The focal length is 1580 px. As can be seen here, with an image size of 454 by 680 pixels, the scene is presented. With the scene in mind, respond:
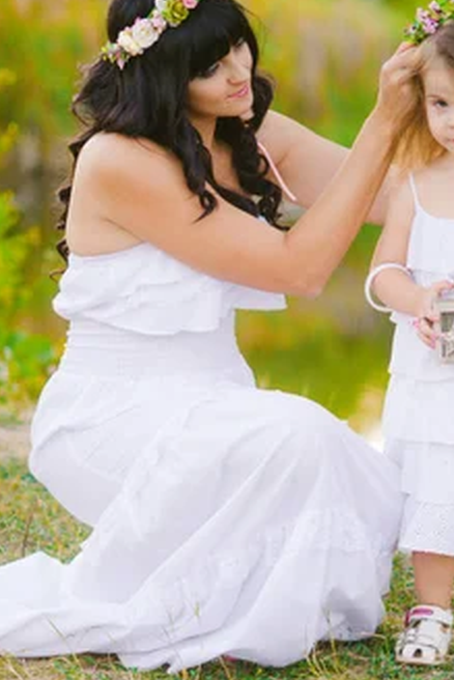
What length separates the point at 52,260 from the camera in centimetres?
880

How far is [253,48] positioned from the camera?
3216 millimetres

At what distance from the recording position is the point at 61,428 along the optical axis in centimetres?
321

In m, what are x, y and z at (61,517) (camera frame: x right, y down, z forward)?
(-0.43, 0.46, 4.08)

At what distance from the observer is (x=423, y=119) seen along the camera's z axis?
9.95 ft

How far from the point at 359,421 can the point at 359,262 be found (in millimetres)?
4380

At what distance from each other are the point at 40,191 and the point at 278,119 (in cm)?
797

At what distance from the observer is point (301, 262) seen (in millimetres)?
3144

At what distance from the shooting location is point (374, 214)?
3.47 m

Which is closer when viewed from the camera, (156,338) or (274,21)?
(156,338)

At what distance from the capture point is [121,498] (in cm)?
306

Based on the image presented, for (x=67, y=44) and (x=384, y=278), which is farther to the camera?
(x=67, y=44)

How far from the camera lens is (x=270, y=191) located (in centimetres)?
343

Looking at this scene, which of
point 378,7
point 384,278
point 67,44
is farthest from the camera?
point 378,7

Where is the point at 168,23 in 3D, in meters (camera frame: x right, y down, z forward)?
(-0.11, -0.61, 3.09)

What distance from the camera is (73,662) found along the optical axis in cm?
302

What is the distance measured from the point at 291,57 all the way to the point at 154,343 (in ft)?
31.9

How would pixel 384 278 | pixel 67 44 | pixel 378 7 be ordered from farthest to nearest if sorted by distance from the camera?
pixel 378 7
pixel 67 44
pixel 384 278

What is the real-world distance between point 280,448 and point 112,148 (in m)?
0.71

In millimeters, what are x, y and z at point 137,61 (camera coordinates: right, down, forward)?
(-174, -544, 3130)

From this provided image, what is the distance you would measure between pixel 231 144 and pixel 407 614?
3.57ft

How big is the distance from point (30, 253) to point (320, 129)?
3326 millimetres

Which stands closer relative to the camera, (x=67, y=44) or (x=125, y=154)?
(x=125, y=154)
